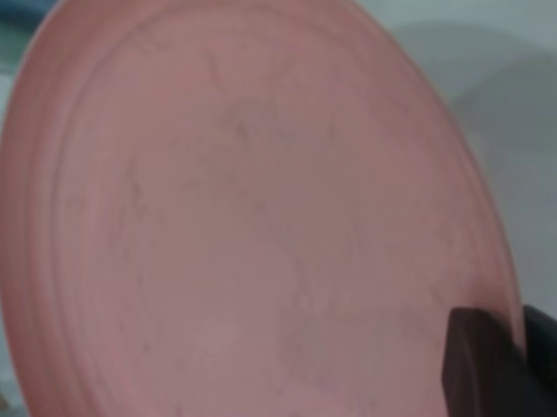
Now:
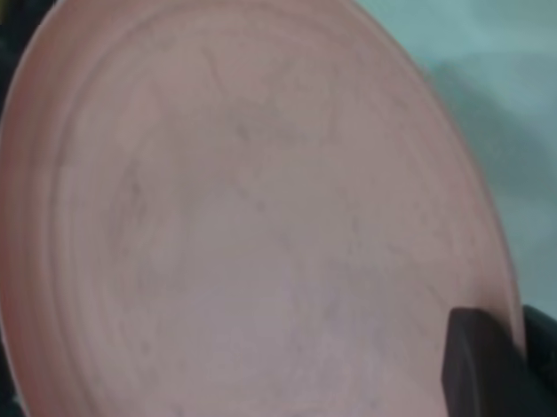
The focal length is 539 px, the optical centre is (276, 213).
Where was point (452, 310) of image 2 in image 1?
on the gripper
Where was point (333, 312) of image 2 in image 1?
out of view
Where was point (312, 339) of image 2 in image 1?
out of view
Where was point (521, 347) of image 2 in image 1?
on the gripper
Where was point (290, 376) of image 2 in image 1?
out of view
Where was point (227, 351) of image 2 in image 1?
out of view
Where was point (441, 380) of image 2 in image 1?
on the gripper
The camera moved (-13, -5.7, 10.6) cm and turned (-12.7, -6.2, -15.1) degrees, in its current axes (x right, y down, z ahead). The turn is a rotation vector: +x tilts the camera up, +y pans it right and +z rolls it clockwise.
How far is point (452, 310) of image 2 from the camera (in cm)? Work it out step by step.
In image 1: it moves with the camera, so can't triangulate
Depth by eye: about 12.3 cm
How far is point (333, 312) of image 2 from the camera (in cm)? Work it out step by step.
In image 1: out of view, so can't triangulate
Depth by eye: about 16.0 cm
